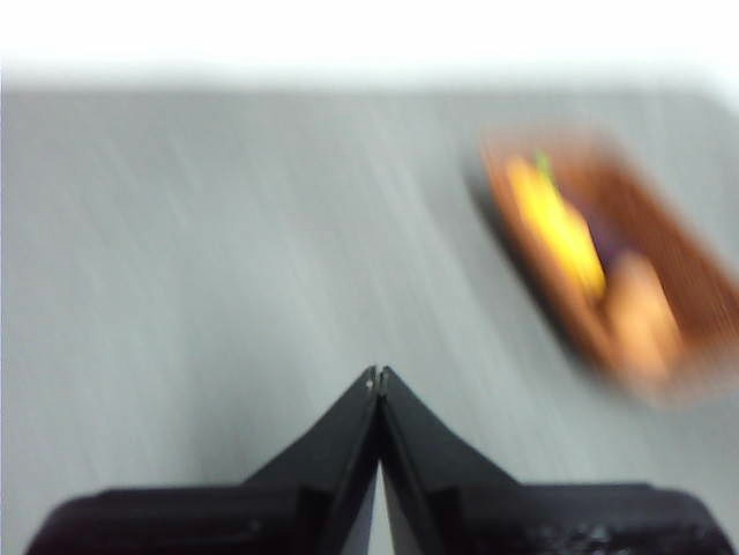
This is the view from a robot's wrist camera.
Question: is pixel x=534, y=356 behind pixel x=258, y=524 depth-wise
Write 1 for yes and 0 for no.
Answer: 1

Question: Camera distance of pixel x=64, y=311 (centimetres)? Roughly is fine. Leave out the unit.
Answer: 44

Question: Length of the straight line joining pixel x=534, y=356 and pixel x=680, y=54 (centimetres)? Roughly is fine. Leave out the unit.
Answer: 71

